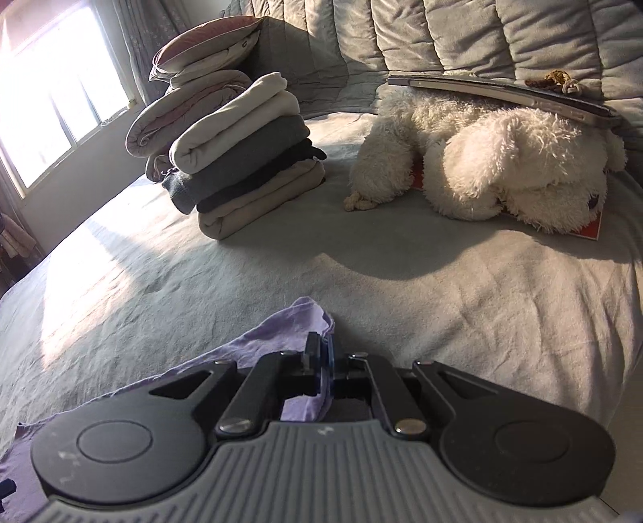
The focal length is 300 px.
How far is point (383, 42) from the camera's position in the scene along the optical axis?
1.466 ft

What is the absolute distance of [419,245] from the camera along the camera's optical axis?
0.800 ft

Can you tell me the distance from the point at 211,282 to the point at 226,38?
98.8 centimetres

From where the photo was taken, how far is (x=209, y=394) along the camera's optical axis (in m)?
0.066

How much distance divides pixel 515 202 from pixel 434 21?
1.177 ft

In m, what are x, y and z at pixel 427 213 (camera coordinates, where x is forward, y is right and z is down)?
(0.275, 0.101, -0.052)

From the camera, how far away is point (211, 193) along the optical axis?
0.349m

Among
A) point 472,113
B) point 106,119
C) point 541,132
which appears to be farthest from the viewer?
point 106,119

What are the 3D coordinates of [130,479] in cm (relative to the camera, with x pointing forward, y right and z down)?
(3.3, -3.3, 3.6)

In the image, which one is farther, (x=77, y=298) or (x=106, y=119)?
(x=106, y=119)

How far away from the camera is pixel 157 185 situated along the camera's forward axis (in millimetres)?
885

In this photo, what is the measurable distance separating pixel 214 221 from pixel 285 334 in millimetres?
236

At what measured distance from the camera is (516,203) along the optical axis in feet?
0.685

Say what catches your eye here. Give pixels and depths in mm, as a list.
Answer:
- white plush toy (493,169): 181 mm

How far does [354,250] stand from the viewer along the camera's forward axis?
10.54 inches

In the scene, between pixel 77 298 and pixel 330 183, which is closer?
pixel 330 183

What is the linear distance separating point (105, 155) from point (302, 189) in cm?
248.8

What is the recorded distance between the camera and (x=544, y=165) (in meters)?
0.164
